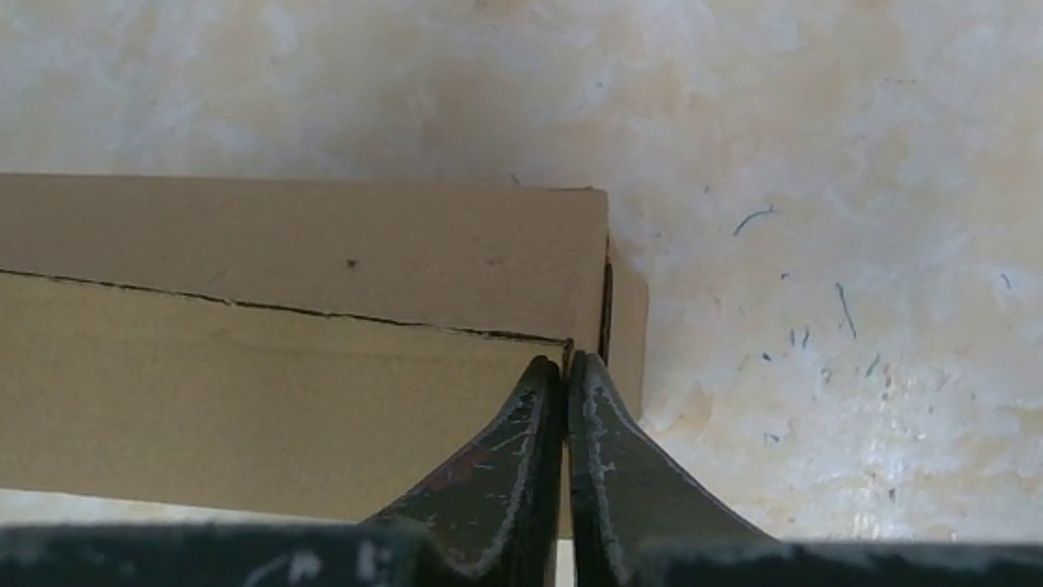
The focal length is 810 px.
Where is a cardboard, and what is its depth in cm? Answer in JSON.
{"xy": [204, 343], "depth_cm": 17.5}
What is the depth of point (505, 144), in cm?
36.2
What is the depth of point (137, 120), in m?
0.384
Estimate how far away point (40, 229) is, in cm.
18.2
